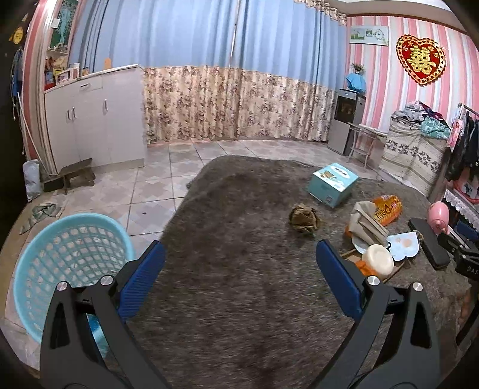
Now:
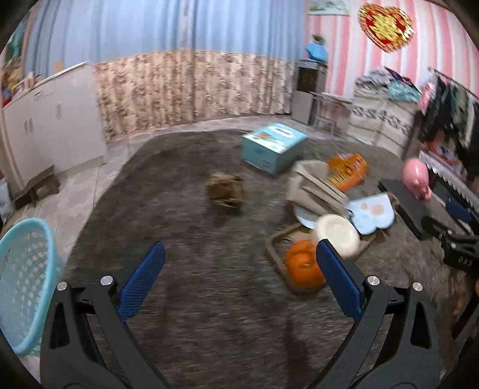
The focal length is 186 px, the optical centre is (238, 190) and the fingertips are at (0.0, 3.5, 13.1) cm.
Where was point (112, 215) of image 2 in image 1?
[201, 227]
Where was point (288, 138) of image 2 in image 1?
[345, 178]
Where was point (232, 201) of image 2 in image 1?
[311, 228]
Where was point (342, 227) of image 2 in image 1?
[383, 254]
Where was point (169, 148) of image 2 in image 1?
[245, 173]
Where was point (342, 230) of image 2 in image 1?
[383, 256]
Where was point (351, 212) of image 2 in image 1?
[389, 243]
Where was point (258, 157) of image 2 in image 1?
[323, 192]
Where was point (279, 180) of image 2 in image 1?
[337, 213]
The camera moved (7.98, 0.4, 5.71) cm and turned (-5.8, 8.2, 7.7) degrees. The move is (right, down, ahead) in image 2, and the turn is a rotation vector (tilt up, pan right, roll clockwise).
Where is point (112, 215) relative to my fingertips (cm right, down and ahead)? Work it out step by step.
Match in image 1: (201, 227)
Lens distortion: too large to triangulate
Estimated depth ≈ 19.9 cm
Right of the camera ≈ -16.3 cm
Down from the camera ≈ 3.2 cm
From the fingertips = (right, down, depth) - fingertips = (-16.3, 3.2, 19.9) - (0.0, 3.5, 13.1) = (-16.3, -0.3, 6.8) cm
Is that point where the fingertips would close? no
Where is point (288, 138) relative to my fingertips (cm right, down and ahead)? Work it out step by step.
Match in image 1: (345, 178)
Lens distortion: too large to triangulate
Estimated depth ≈ 31.0 cm
Right of the camera ≈ 8.7 cm
Down from the camera ≈ -9.3 cm
From the fingertips = (right, down, depth) - fingertips = (8.7, -9.3, 31.0) - (0.0, 3.5, 13.1) = (8.7, -12.8, 17.9) cm
Is that point where the fingertips would close? no
